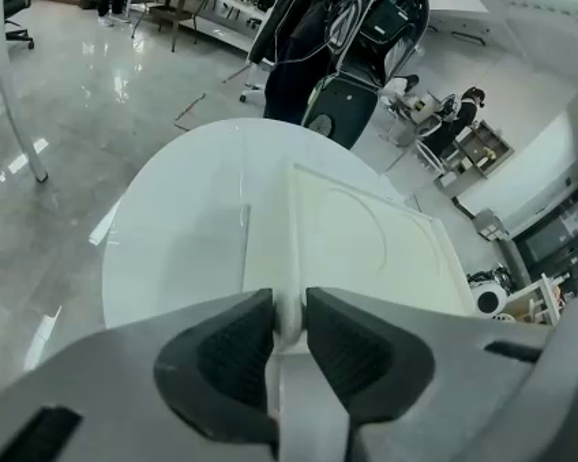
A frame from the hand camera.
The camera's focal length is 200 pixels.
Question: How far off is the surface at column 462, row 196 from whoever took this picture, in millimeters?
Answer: 3132

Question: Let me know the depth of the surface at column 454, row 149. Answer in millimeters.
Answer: 2985

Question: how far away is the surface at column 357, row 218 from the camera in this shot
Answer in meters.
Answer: 0.165

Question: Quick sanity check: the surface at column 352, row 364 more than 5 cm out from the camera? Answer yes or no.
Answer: yes

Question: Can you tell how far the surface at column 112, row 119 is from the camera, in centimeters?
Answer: 91.5

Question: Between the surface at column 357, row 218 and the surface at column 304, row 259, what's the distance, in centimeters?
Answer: 6.2

